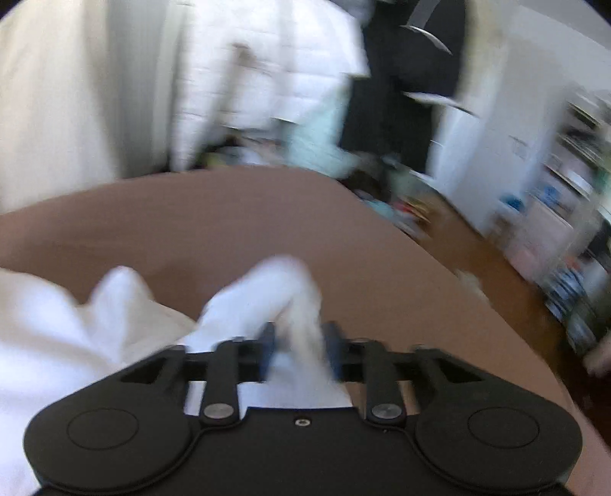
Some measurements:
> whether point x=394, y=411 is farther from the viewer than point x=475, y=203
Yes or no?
no
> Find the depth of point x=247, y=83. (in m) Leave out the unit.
0.70
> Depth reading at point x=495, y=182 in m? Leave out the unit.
1.97
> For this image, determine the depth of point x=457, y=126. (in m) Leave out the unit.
2.13
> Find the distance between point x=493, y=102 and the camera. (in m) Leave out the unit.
1.76
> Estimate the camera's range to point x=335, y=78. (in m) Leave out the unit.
0.74
